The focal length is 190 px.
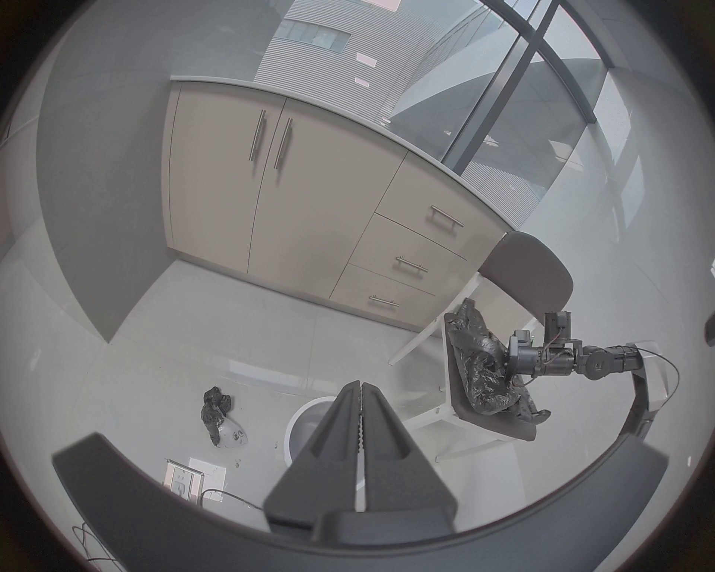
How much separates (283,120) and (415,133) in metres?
0.786

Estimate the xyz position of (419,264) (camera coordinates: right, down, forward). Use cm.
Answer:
(25.2, -8.6, 75.8)

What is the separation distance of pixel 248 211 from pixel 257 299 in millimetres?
411

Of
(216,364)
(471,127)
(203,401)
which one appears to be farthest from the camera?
(471,127)

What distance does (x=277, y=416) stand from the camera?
0.535m

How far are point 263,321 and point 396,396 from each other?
674mm

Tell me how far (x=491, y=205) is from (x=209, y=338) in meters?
1.131

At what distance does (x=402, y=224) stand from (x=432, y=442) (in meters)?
0.917

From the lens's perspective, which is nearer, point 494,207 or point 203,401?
point 203,401

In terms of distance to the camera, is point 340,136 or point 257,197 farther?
point 257,197

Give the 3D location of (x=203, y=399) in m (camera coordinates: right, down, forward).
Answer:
(-0.459, 0.340, 0.426)

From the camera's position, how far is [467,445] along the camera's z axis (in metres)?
0.699

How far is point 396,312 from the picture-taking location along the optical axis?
951mm

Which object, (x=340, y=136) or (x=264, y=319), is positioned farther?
(x=264, y=319)

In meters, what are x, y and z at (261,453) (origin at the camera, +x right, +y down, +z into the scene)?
(-0.290, 0.506, 0.429)

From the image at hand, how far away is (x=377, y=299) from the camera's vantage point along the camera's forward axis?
34.32 inches

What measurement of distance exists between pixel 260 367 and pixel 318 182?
0.664 m

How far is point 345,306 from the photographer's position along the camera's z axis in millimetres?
985

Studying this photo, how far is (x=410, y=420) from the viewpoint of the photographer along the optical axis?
18.50 inches

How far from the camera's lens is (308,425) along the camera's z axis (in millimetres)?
547

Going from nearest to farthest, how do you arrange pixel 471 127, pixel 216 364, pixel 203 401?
1. pixel 203 401
2. pixel 216 364
3. pixel 471 127

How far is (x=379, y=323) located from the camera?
108.4 cm

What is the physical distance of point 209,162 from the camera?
452 mm
